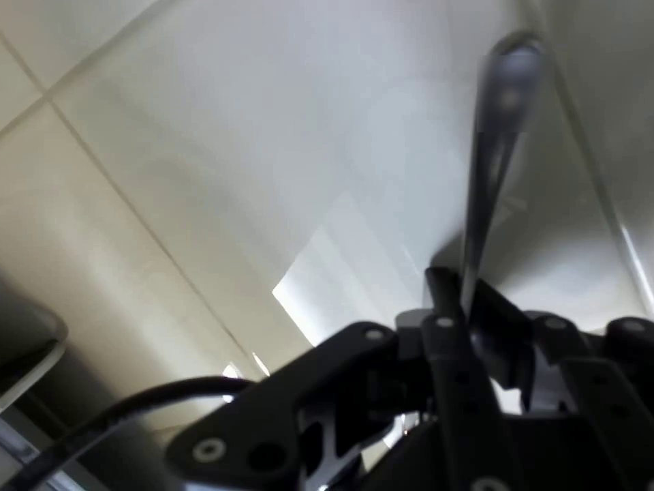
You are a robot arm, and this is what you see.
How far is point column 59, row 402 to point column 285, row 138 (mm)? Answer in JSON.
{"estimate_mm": 227}
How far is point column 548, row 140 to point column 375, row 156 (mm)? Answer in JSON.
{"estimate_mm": 51}
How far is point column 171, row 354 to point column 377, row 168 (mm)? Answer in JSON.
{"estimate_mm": 144}
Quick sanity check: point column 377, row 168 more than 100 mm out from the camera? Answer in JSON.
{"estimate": true}
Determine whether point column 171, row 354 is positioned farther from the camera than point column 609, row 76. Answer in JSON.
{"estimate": true}
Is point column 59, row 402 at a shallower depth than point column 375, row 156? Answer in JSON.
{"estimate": false}
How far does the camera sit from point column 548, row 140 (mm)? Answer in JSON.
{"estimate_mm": 136}
